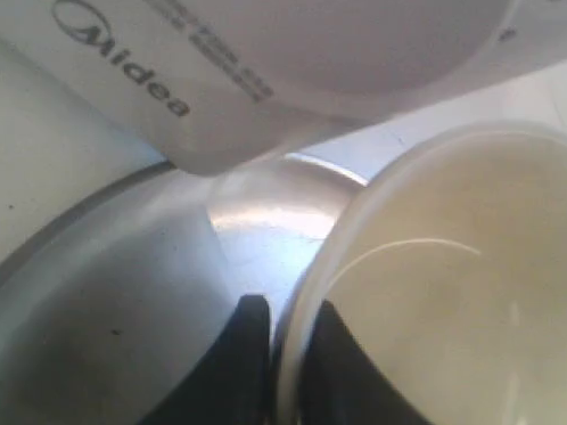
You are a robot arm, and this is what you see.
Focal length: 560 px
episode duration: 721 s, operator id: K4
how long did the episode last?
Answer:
The episode lasted 721 s.
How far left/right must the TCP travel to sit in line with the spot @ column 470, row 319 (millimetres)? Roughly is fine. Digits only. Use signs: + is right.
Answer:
+53
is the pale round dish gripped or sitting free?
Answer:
It looks gripped, with its rim between the dark gripper tips.
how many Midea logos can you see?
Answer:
There is one Midea logo in view.
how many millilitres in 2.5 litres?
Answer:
2.5 litres is 2500 millilitres.
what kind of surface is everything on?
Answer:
a plain whitish surface
